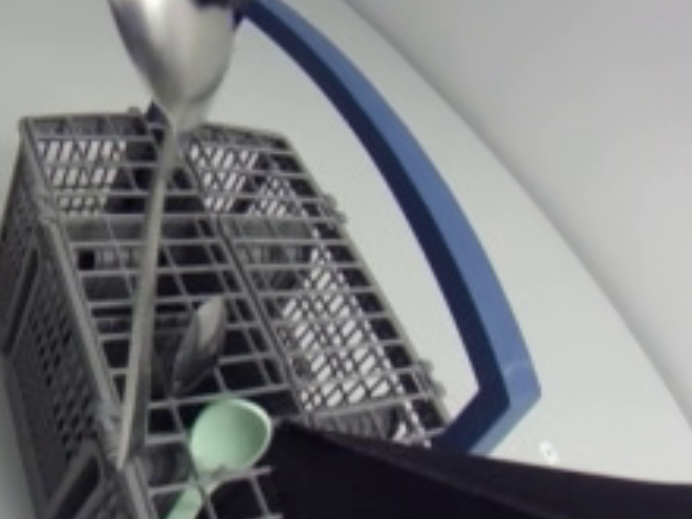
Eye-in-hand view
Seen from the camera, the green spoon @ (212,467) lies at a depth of 0.225 meters.
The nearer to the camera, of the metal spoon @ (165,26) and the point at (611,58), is the metal spoon @ (165,26).
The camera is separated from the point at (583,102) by 0.766 meters.
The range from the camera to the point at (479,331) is 0.192 meters.
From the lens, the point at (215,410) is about 0.220 meters away.
